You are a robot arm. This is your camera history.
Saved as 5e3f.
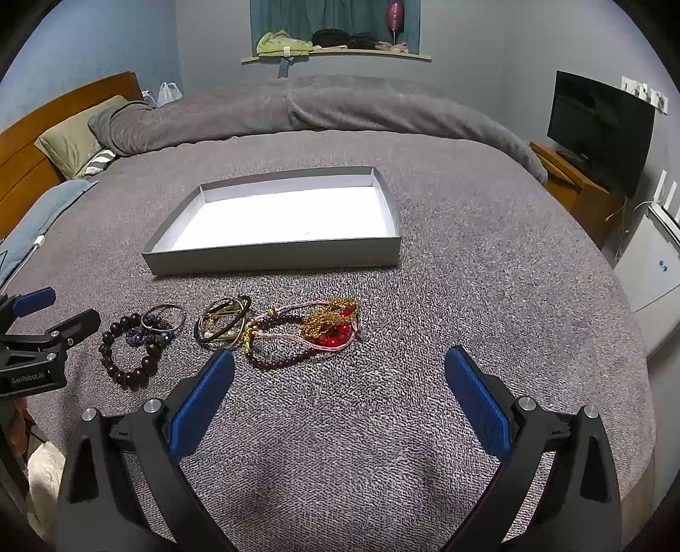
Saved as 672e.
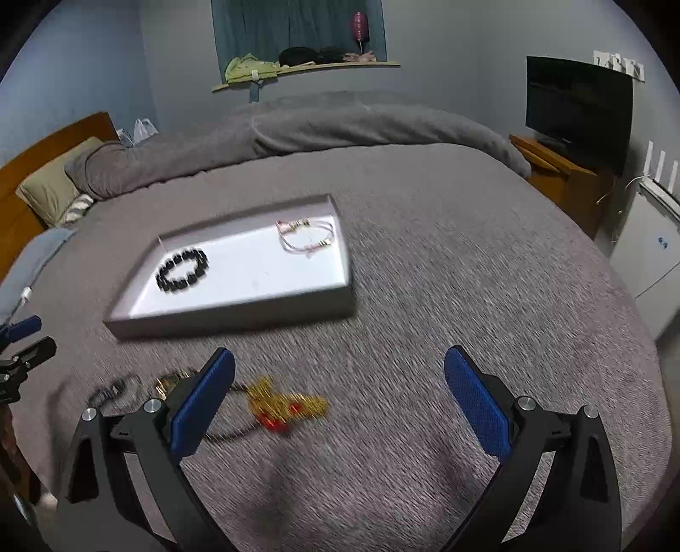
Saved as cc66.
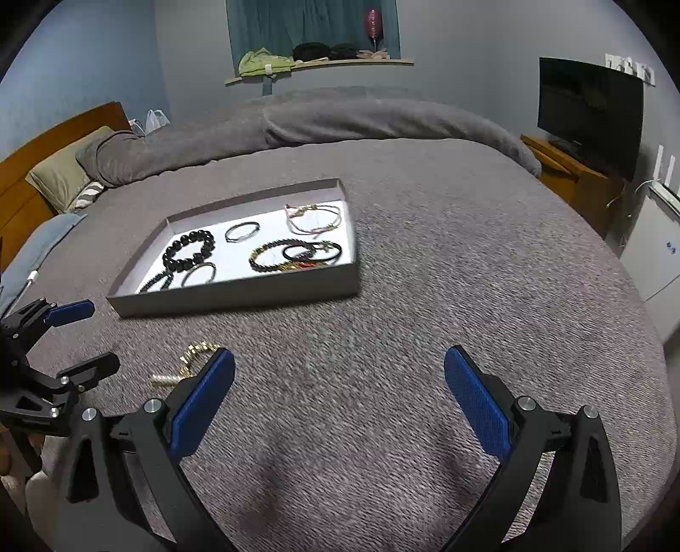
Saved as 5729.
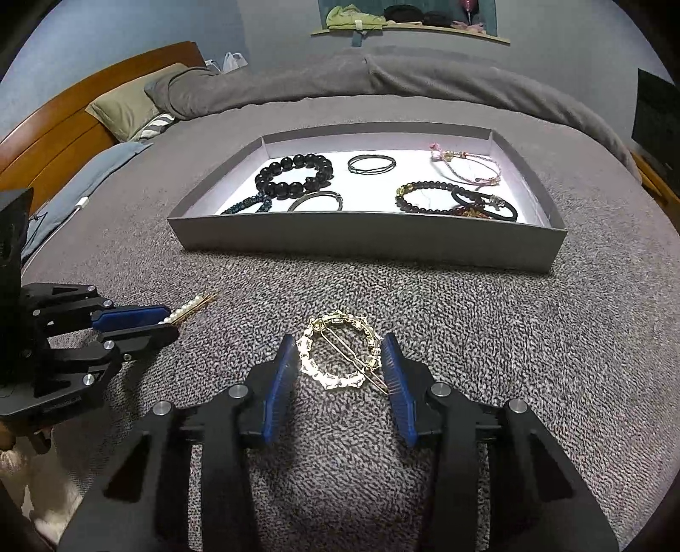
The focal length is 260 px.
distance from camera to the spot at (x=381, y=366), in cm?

11.8

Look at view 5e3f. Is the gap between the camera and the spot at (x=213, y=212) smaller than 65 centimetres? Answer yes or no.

Yes.

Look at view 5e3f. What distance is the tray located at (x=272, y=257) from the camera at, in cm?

25.1

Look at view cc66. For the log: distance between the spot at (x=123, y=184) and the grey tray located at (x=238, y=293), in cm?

114.1

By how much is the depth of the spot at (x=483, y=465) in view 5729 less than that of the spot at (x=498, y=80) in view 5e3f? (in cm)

141.9

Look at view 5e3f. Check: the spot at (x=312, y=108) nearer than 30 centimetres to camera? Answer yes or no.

No.

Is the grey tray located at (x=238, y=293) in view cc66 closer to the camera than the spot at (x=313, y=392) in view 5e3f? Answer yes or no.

No.

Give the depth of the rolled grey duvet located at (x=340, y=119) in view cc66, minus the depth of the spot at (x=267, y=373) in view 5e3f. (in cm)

44.8

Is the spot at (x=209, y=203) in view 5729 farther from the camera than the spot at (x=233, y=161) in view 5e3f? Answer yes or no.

No.

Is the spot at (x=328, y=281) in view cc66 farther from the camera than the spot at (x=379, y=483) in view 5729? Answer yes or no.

Yes.

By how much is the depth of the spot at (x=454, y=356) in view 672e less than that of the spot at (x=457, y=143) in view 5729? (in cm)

14.9

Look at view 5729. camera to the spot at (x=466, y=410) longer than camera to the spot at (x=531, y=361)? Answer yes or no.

No.

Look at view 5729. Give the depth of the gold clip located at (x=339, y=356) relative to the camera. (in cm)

12.3

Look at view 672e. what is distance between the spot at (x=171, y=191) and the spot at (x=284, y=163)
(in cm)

35.7

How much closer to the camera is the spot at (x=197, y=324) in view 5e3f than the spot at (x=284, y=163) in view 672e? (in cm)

40.7

